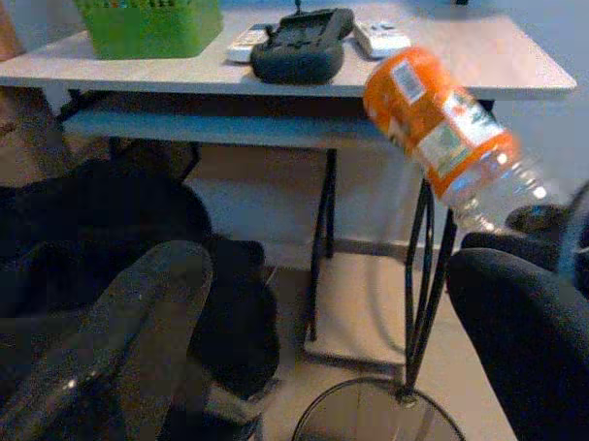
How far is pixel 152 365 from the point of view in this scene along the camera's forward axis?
69mm

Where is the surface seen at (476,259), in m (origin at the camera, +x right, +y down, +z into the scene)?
(0.042, 0.009, 0.091)

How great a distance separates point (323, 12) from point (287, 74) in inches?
6.32

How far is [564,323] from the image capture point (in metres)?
0.063

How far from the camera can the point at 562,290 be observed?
0.228 feet

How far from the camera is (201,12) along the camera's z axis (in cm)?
49.0

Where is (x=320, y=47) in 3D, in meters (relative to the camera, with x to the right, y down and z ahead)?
(0.024, -0.162, 0.367)

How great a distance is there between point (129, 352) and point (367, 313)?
0.904 m

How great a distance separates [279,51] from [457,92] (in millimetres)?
192

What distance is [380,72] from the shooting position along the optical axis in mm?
267

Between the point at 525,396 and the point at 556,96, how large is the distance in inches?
15.21

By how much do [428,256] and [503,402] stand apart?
649 mm

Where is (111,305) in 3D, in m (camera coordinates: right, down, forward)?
(-0.031, 0.015, 0.067)

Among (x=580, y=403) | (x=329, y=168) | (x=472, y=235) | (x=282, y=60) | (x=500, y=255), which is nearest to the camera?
(x=580, y=403)

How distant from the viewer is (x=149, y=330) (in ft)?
0.220

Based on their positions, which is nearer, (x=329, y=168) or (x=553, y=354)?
(x=553, y=354)

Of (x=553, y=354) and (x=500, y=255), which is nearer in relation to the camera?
(x=553, y=354)

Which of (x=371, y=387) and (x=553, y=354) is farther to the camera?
(x=371, y=387)

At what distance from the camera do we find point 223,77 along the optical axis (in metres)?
0.419

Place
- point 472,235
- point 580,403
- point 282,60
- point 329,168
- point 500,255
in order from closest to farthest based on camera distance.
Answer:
point 580,403 < point 500,255 < point 472,235 < point 282,60 < point 329,168

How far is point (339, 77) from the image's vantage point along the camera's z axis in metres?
0.402

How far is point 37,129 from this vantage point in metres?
0.519

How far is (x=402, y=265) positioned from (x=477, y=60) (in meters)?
0.667
